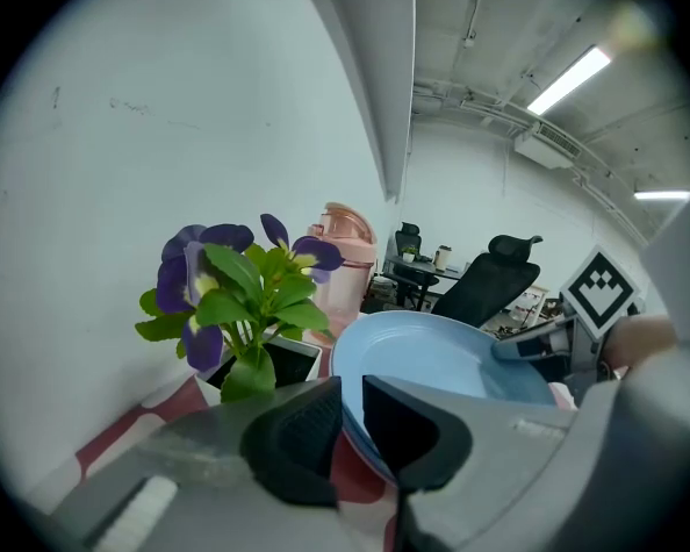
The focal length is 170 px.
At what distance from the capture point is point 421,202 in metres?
2.623

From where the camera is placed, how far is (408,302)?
2.280m

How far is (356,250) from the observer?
19.7 cm

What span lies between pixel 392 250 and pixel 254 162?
2.619 m

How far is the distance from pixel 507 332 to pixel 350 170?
255.0 cm

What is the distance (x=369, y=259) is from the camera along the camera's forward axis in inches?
8.48

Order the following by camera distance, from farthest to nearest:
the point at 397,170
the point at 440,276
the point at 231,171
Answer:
1. the point at 397,170
2. the point at 440,276
3. the point at 231,171

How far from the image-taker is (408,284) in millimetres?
1081

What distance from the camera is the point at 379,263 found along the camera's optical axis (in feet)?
7.417

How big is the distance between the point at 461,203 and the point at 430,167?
2.539 feet

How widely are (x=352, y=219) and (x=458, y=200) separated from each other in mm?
3104

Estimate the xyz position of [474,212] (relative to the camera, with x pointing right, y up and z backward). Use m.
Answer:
(2.102, 1.070, -2.395)

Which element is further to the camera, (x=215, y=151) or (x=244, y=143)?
(x=244, y=143)

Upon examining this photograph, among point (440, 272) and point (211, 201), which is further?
point (440, 272)

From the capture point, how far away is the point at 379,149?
0.969 metres

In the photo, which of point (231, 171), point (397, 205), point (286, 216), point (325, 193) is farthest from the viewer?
point (397, 205)

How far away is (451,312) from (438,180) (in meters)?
2.574

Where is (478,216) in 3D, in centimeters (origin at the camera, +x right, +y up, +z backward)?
(216.3, 99.7, -238.9)

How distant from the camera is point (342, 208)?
19.8 cm

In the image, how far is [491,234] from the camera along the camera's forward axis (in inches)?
93.28

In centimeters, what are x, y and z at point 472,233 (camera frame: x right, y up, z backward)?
(208.5, 73.2, -247.6)

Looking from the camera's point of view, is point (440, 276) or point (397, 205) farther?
point (397, 205)

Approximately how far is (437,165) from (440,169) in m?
0.081
